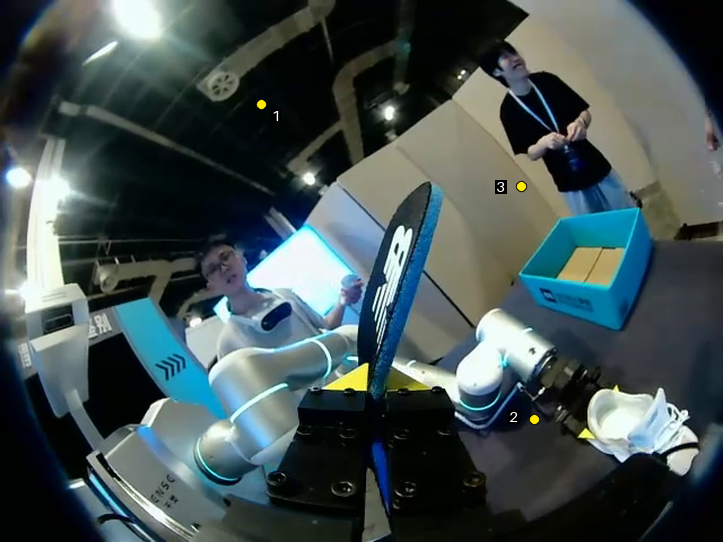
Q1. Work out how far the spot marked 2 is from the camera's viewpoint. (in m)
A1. 0.38

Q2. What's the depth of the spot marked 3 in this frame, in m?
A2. 1.87

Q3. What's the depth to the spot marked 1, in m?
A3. 2.73

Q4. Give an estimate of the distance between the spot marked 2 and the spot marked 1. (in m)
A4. 4.49

